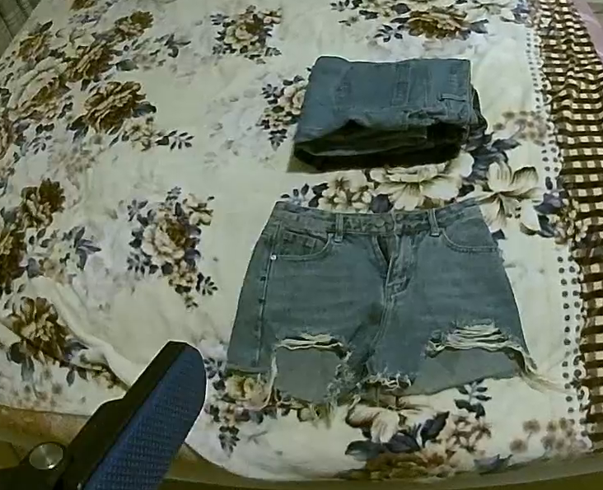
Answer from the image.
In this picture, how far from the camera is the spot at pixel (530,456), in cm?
66.7 cm

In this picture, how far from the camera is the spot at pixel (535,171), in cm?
85.6 cm

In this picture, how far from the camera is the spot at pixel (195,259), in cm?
92.7 cm

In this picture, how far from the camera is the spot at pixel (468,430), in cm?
70.9 cm

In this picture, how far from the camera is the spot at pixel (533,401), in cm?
70.0 cm

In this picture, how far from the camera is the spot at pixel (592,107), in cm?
89.0 cm

